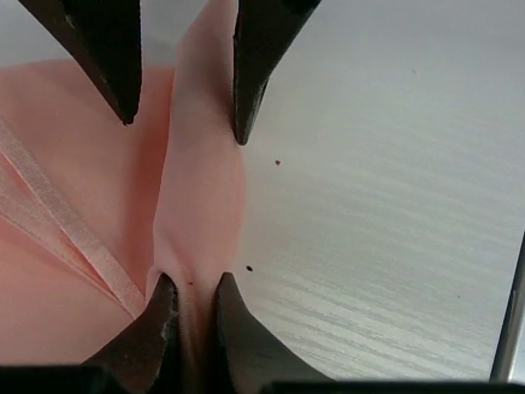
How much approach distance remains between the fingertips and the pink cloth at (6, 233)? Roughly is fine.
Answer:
3 cm
